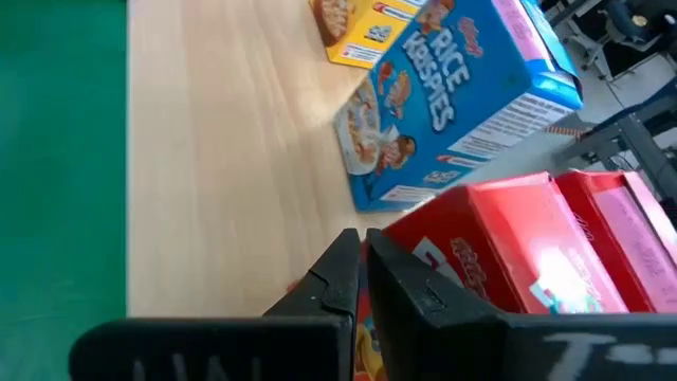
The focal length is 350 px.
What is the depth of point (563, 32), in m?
3.560
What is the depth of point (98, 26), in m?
0.345
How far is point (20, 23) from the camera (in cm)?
31.0
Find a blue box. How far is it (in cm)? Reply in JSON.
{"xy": [471, 84], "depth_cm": 14.4}
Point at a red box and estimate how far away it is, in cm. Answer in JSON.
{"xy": [626, 225], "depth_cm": 10.5}
